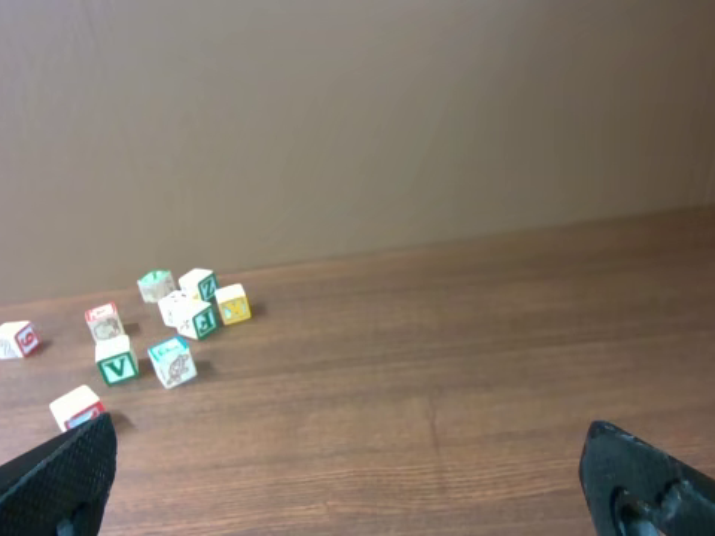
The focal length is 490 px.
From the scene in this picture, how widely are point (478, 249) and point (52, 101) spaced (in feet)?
1.69

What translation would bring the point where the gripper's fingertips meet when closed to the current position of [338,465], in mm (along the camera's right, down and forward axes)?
(-10, 97, 227)

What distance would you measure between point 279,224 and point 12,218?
32.5 centimetres

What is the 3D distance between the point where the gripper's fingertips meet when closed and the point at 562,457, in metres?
0.26

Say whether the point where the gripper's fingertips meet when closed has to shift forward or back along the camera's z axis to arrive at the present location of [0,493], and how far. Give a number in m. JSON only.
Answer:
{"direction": "back", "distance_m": 0.031}

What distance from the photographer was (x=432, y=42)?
52.5 centimetres

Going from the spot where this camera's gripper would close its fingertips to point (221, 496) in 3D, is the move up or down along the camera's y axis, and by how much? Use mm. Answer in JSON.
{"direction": "down", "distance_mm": 114}

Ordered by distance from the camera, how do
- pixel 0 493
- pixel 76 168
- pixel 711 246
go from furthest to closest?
1. pixel 76 168
2. pixel 711 246
3. pixel 0 493

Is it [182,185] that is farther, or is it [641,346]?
[182,185]

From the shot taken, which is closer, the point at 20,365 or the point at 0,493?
the point at 0,493

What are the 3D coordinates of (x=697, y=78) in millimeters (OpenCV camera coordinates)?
(393, -220, 559)

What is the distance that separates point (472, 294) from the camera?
500 mm

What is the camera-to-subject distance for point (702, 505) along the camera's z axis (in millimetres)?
65

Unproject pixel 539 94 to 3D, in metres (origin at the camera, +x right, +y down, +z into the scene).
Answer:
(0.210, -0.200, 0.556)

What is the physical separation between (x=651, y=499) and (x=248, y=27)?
54.4cm

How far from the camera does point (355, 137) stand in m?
0.56

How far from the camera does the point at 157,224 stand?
1.947 ft

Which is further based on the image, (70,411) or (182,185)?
(182,185)

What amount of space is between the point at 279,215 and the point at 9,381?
33.0 cm

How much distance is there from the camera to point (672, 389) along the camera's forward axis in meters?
0.35

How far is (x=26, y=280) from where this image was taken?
614mm

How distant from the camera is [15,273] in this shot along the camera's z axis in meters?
0.61

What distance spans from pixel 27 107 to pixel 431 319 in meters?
0.50

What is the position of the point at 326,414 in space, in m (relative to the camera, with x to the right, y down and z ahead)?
(-0.023, 0.111, 0.367)

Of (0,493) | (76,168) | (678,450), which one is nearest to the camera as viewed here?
(0,493)

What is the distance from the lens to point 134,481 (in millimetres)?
330

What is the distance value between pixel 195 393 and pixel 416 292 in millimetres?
242
